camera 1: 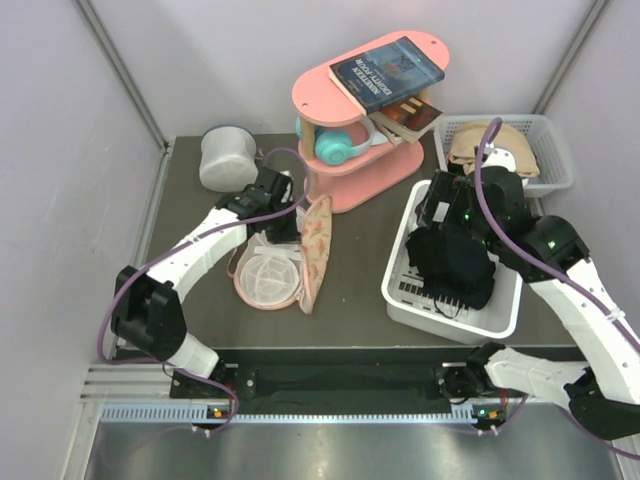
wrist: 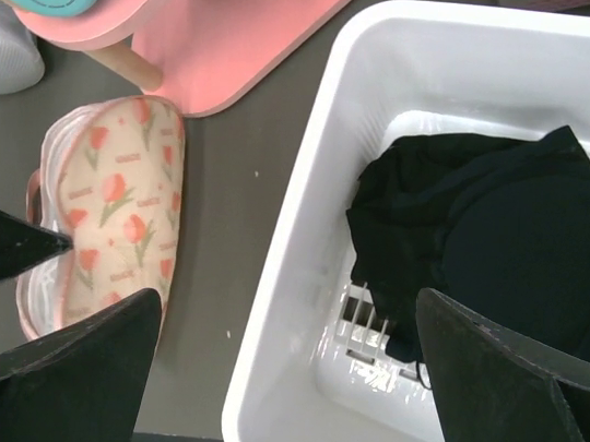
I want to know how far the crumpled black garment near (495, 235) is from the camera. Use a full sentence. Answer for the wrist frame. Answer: The photo places the crumpled black garment near (495, 235) at a depth of 29.9 cm.
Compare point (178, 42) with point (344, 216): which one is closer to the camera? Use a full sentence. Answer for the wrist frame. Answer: Comparing point (178, 42) with point (344, 216), the nearer to the camera is point (344, 216).
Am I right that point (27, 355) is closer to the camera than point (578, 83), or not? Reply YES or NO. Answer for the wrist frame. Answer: YES.
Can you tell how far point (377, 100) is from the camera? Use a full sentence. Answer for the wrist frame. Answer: Relative to the camera, point (377, 100) sits at a depth of 37.7 cm.
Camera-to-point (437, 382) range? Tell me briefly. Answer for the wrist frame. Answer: Looking through the camera, point (437, 382) is about 12.5 cm away.
